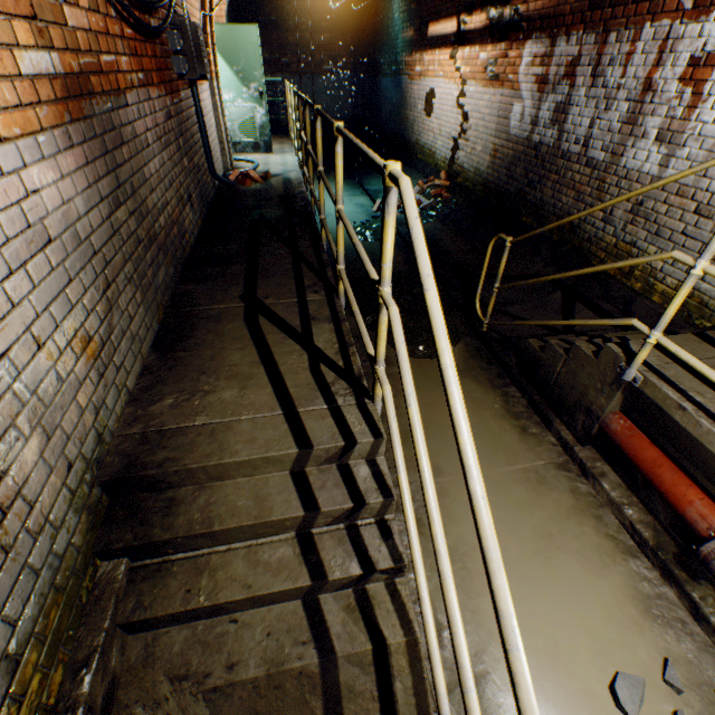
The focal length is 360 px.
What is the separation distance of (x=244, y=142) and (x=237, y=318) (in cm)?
689

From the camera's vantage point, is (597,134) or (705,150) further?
(597,134)

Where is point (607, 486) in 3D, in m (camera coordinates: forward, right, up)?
(2.65, 1.85, -0.96)

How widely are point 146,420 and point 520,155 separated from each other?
6.01 metres

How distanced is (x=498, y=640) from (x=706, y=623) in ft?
3.93

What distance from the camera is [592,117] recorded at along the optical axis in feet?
13.4

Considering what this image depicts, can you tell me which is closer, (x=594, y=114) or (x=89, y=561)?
(x=89, y=561)

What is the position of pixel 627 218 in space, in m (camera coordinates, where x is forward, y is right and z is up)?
(3.81, 2.87, 1.48)

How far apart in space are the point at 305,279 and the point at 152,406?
5.70 feet

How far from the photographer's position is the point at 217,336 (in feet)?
8.47

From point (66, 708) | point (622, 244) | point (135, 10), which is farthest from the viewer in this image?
point (622, 244)

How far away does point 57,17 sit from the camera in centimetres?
170

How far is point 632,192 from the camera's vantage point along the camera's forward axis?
222 cm

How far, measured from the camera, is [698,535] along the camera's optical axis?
211 centimetres

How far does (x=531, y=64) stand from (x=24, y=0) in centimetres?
568

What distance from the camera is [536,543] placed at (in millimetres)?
2447

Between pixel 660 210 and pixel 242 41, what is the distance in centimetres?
763

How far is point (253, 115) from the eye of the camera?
7.52m

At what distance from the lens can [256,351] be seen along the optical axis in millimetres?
2457

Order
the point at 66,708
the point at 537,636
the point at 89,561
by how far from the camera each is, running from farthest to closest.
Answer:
1. the point at 537,636
2. the point at 89,561
3. the point at 66,708

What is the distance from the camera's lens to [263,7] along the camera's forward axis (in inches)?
450

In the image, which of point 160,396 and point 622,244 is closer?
point 160,396

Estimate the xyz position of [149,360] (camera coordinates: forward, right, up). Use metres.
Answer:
(2.37, -1.38, -0.02)
